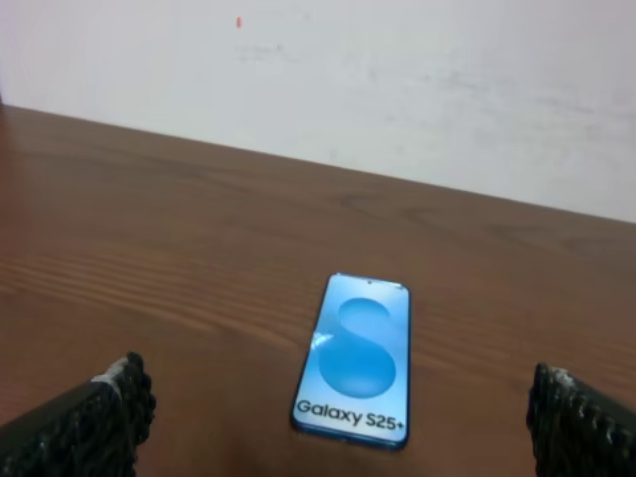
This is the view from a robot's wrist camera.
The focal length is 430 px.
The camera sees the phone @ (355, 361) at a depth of 12 in.
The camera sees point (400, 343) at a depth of 13 in.
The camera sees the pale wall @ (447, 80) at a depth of 21 in.
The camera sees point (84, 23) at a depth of 23 in.
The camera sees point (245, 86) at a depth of 23 in.
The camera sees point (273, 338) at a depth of 13 in.
